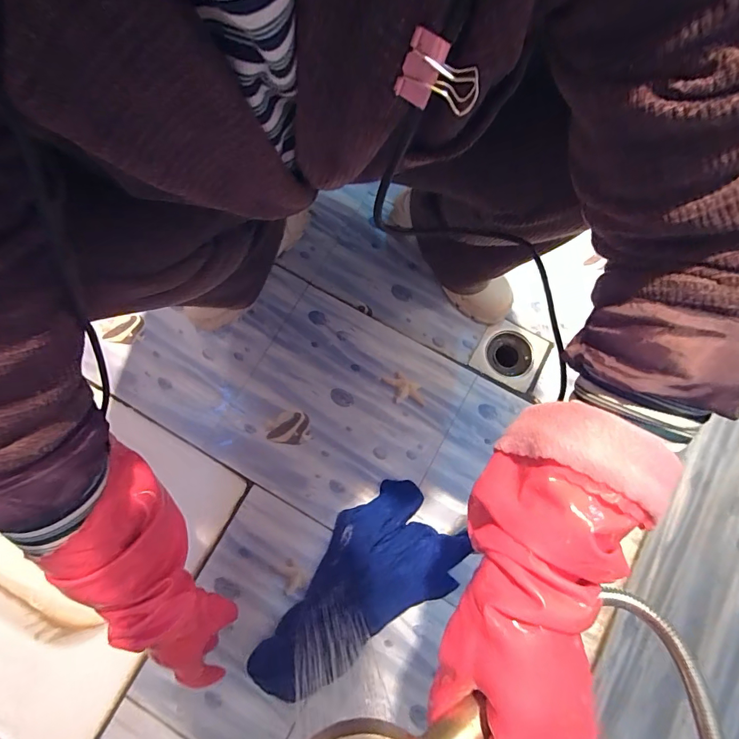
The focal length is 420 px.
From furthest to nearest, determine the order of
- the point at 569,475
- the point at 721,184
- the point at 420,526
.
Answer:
1. the point at 420,526
2. the point at 569,475
3. the point at 721,184

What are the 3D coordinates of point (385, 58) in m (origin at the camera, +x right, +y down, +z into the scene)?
(0.007, -0.132, 0.177)

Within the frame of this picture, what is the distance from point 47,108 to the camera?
6.53 inches

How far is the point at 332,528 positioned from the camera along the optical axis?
0.58 meters

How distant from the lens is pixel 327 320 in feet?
2.14

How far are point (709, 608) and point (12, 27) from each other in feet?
2.20

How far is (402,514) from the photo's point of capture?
570mm

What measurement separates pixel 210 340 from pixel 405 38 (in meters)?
0.55

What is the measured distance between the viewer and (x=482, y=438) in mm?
603

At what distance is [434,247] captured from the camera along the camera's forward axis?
21.97 inches

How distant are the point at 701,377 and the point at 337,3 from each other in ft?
0.81

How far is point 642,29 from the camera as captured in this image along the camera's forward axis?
16.1cm

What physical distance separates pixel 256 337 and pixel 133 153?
453 millimetres

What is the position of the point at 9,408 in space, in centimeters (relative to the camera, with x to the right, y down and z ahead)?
(-21.3, 2.3, 24.7)

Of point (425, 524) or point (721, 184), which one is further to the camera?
point (425, 524)

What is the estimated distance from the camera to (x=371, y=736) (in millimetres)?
241

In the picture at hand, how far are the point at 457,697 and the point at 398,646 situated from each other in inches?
12.49

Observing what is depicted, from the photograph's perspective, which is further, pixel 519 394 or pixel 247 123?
pixel 519 394

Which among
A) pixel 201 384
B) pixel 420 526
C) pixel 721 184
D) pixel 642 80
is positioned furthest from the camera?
pixel 201 384

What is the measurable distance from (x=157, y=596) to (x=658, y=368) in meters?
0.43

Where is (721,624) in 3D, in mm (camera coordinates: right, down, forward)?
(348, 252, 413)

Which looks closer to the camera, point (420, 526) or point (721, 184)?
point (721, 184)

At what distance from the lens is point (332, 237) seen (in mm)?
688
